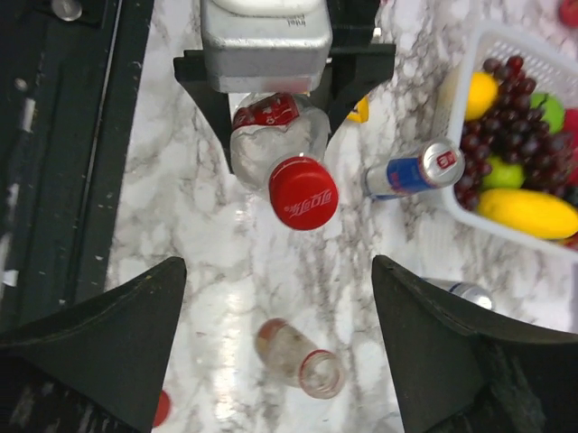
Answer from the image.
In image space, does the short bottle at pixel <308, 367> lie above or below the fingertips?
In the shot, the short bottle at pixel <308, 367> is below the fingertips.
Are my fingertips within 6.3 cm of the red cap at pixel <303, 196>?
Yes.
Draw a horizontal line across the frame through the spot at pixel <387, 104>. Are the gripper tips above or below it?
In the frame, the gripper tips are below the spot at pixel <387, 104>.
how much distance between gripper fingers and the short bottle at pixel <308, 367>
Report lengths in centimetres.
The fingertips are 19.2 cm from the short bottle at pixel <308, 367>.
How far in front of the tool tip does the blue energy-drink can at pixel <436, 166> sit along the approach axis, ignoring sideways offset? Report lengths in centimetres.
Approx. 19.5 cm.
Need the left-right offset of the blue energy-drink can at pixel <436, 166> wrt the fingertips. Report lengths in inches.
About 6.2 in right.
